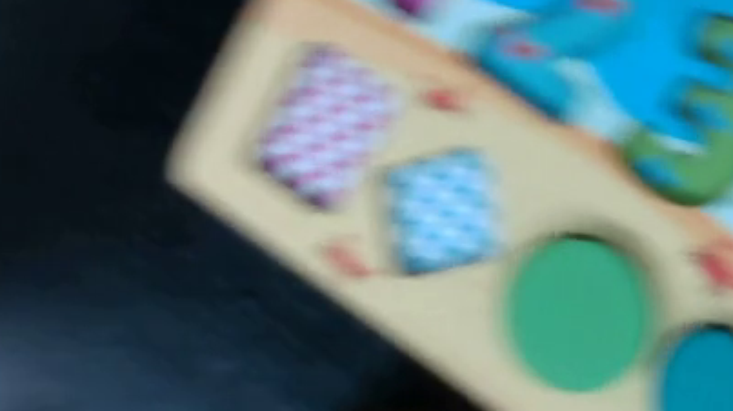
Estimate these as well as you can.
Measured point to point, the board near (701,233) and the green circle near (579,297) are 30 mm apart.
The depth at the green circle near (579,297) is 248 mm.
For the green circle near (579,297), the width is 32 mm.
In this image, the depth of the board near (701,233) is roughly 245 mm.
